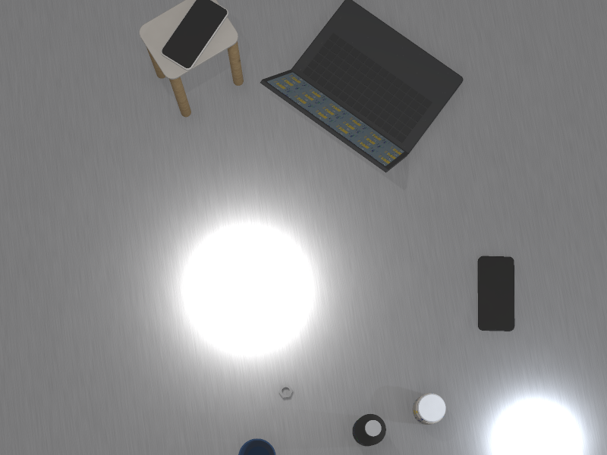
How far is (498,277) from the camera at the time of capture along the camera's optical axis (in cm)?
256.8

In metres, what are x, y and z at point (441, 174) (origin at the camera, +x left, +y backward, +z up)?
(-0.294, -2.618, 0.112)

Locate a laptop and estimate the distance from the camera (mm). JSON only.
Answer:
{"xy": [367, 86], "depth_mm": 2643}

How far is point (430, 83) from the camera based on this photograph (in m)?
2.644

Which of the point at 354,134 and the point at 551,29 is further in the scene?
the point at 551,29

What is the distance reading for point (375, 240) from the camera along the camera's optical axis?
2.591 metres

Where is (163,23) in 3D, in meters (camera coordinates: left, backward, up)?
(0.272, -2.395, 0.396)

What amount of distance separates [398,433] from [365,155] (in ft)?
1.882

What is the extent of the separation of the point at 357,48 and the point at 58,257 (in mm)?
778

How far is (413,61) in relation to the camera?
104.45 inches

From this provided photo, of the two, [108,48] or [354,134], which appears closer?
[354,134]

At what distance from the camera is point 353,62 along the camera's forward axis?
2.653m

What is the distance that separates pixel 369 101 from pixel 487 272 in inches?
17.40

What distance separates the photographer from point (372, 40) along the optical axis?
2662 millimetres

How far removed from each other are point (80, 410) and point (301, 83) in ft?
2.693

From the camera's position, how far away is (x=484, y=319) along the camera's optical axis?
2.551m

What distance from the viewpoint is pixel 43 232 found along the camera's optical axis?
8.510 ft
